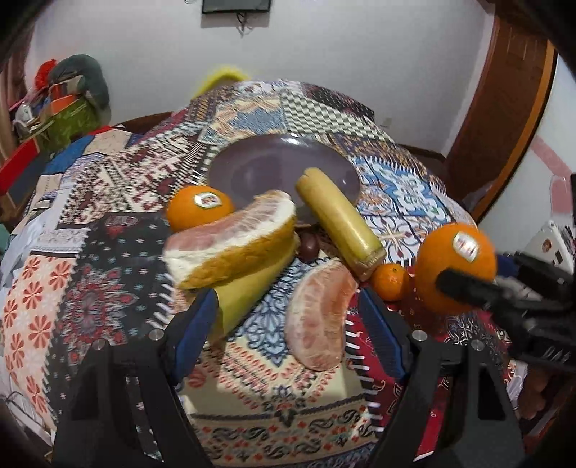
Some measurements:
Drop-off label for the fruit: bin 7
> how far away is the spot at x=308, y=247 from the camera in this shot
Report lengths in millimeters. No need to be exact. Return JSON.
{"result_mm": 193}
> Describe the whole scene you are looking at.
A patchwork-patterned cloth covers a surface, with fruit and fruit-like pieces spread around a dark plate. Black gripper fingers reach in from the bottom and the right, and there are pale walls and a brown door behind.
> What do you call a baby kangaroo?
A baby kangaroo is called a joey.
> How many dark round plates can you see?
I can see one dark round plate.
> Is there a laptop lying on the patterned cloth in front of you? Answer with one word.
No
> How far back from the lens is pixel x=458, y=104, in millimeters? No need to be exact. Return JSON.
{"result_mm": 1374}
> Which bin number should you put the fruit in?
The fruit should go in bin 7.
